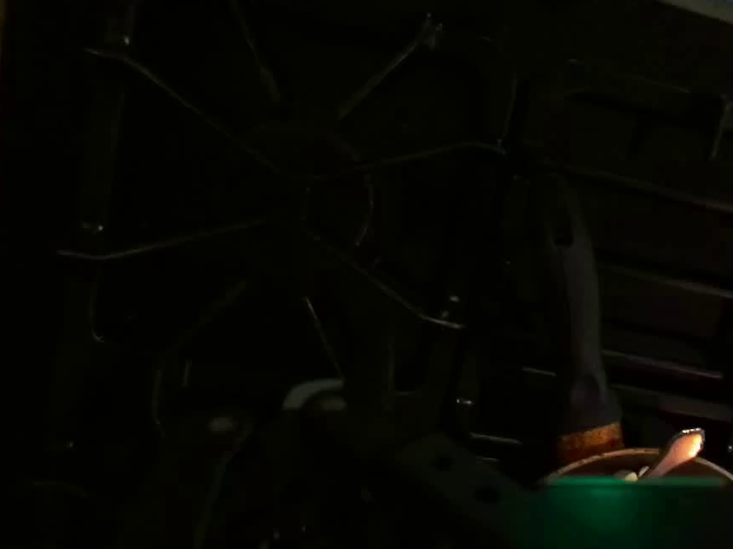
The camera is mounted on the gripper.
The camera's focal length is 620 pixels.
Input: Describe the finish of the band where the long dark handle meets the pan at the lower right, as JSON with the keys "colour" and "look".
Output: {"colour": "orange-brown", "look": "mottled"}
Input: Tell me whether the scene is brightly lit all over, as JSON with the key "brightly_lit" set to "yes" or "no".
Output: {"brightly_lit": "no"}
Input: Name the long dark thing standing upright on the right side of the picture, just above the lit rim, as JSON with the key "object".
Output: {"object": "pan handle"}
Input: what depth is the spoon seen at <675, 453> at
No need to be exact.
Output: 13 inches
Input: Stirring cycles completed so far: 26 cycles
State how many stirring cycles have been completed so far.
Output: 26 stirring cycles have been completed so far.
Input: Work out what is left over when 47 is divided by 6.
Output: A remainder of 5
